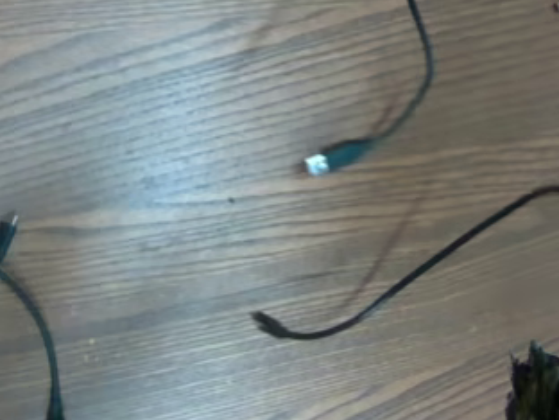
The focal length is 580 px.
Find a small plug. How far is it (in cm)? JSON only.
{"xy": [344, 153], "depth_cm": 43.3}
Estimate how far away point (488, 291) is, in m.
0.46
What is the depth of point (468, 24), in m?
0.47
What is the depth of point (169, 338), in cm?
39.5
